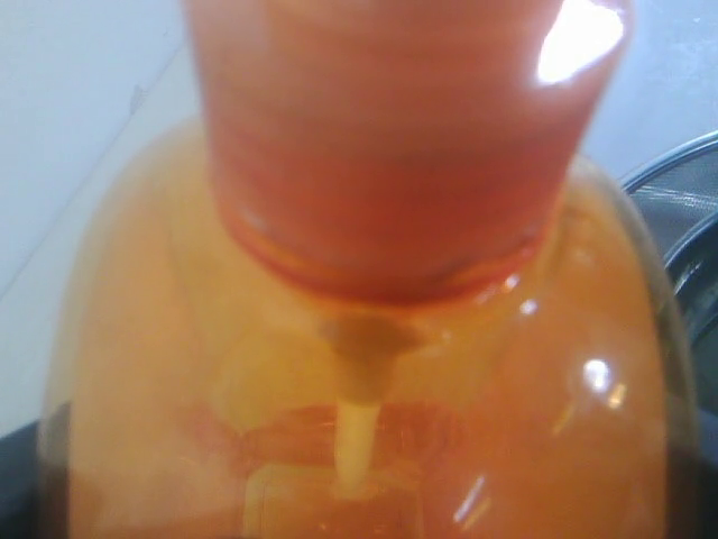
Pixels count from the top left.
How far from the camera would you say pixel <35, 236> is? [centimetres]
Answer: 39.7
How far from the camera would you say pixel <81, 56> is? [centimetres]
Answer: 39.0
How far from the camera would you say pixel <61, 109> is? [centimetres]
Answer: 38.9
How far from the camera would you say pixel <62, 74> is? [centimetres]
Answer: 38.3
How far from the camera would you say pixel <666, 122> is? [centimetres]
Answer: 28.6
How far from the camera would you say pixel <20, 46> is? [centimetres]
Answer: 35.5
